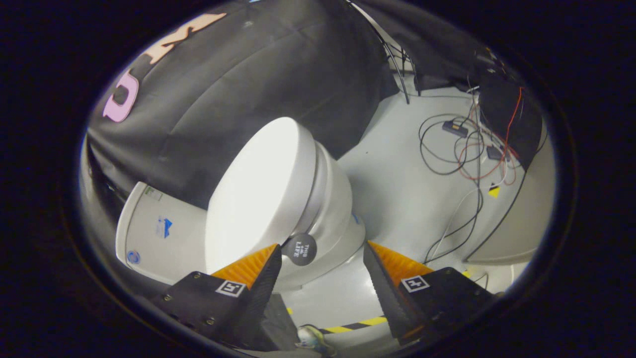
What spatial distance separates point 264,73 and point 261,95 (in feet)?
0.332

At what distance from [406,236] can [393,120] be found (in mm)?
595

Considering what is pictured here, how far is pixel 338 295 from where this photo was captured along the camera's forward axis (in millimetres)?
384

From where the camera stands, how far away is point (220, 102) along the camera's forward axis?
1.461 ft

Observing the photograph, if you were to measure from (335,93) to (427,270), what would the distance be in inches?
27.83

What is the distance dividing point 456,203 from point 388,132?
1.511 feet

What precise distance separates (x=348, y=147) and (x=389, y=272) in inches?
30.27

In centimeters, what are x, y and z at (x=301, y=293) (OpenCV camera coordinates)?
(-7.4, 43.1, 44.5)

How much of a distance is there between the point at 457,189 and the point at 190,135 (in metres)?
0.983

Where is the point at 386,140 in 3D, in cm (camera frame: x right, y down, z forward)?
(27.3, -21.8, 63.4)

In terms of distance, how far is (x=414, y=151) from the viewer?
1.738 ft

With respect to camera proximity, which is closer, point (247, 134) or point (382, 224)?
point (382, 224)

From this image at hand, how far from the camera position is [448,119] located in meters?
0.490

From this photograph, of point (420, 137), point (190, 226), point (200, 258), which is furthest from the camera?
point (420, 137)

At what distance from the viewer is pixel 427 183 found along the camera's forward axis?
0.443m

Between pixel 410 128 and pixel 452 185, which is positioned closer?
pixel 452 185

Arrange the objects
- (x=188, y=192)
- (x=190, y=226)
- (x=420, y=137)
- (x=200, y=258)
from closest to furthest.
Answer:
(x=200, y=258), (x=190, y=226), (x=420, y=137), (x=188, y=192)

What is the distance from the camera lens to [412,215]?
1.395 ft

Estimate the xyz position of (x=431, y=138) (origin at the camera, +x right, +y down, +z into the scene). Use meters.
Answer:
(0.419, -0.208, 0.502)

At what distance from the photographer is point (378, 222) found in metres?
0.483

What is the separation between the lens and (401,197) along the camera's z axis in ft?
1.581

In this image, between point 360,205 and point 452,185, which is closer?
point 452,185

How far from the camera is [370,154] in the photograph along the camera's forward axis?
64.7 cm
